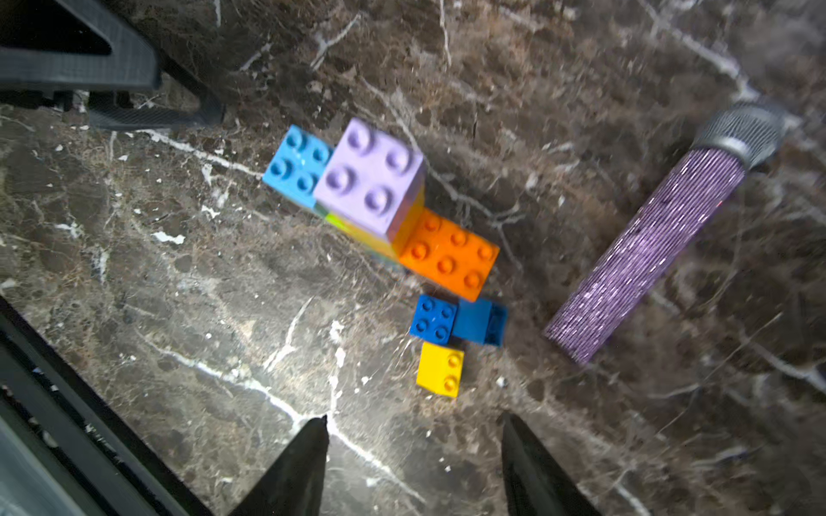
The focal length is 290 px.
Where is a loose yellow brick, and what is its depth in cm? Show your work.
Position in the image: (440, 370)
Edge pixels: (419, 365), (461, 375)
Size in pixels = √((461 - 419)² + (375 - 365)²) = 43 px
Real size ≈ 3.4 cm
Depth = focal length × real size / size in pixels = 290 × 3.4 / 43 = 22.9 cm
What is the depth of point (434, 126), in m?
0.275
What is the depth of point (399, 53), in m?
0.286
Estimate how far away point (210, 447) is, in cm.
25.0
